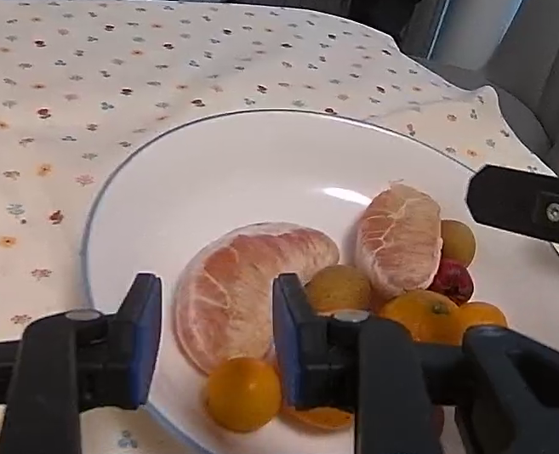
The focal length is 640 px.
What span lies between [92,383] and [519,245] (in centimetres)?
23.6

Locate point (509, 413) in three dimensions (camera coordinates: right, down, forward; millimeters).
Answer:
(29, 24, 74)

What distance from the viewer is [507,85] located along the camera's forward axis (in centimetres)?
120.6

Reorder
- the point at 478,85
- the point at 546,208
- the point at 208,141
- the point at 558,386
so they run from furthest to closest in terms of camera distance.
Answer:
the point at 478,85 → the point at 208,141 → the point at 546,208 → the point at 558,386

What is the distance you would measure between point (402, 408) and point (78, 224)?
21.5cm

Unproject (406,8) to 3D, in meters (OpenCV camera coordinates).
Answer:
(0.249, -0.411, 1.148)

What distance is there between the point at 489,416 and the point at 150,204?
0.637ft

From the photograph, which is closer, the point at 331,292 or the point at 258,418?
the point at 258,418

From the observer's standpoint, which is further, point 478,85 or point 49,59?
point 478,85

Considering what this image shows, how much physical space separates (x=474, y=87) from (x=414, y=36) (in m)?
0.192

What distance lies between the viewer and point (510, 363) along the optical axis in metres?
0.087

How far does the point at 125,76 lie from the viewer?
1.234 ft

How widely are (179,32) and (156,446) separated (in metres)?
0.318

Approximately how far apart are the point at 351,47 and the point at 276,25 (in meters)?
0.062

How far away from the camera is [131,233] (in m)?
0.239

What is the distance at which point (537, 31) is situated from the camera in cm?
112.3

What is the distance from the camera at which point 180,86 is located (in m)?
0.382

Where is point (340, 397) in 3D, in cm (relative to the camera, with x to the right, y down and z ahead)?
(1.1, 3.0, 10.7)

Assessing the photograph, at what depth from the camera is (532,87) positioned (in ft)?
3.780

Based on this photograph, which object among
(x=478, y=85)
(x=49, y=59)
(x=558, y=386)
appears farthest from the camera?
(x=478, y=85)

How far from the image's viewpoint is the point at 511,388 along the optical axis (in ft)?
0.262

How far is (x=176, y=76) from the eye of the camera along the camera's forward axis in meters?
0.391
